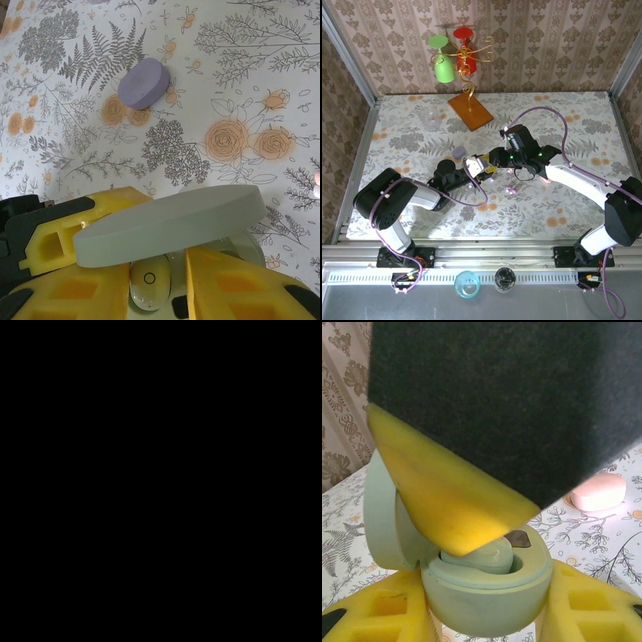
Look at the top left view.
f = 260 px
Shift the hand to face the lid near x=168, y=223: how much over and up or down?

0.2 centimetres to the right, 3.0 centimetres up

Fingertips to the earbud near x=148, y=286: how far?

around 1.0 centimetres

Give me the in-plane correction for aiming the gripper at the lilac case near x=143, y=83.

1.0 centimetres to the left, 2.9 centimetres up

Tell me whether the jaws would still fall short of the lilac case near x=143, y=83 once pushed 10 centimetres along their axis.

yes

